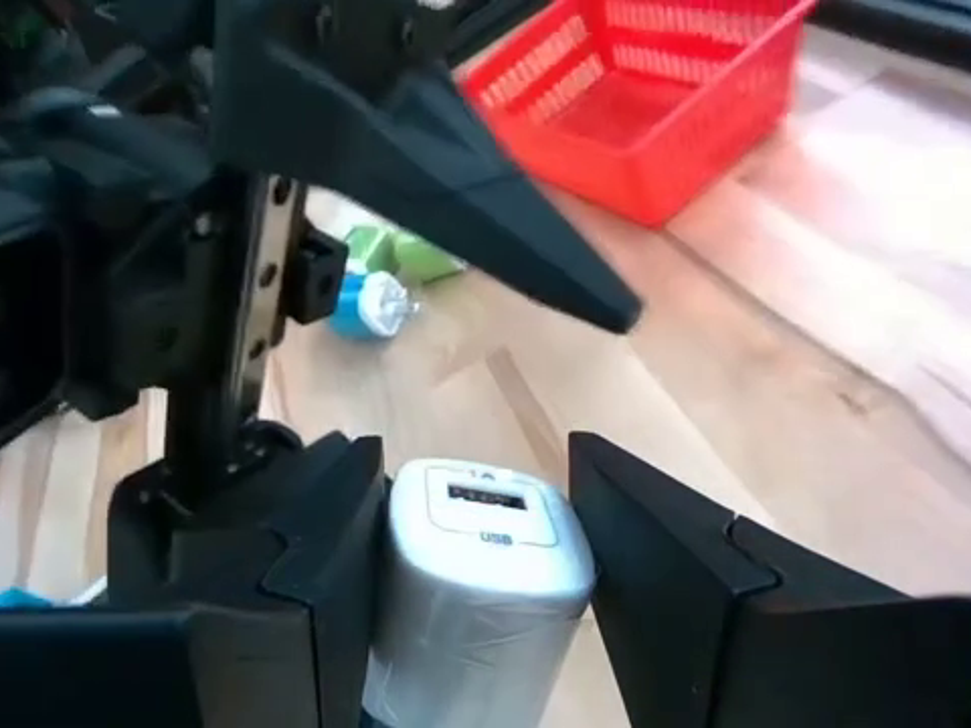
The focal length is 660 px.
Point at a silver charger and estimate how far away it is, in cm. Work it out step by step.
Location: (478, 557)
Opposite edges: (381, 587), (583, 614)
Size in pixels = sqrt((583 - 381)^2 + (614 - 587)^2) = 204 px
True size ≈ 2.7 cm
Distance from the camera = focal length * true size / size in pixels = 660 * 2.7 / 204 = 8.7 cm
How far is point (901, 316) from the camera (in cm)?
22.7
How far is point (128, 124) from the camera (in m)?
0.148
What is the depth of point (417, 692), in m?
0.090
